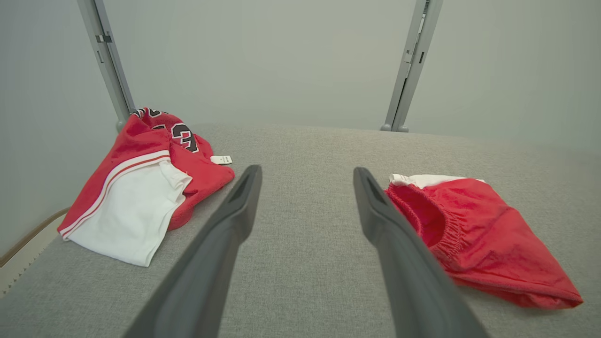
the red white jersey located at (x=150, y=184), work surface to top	6.8 centimeters.
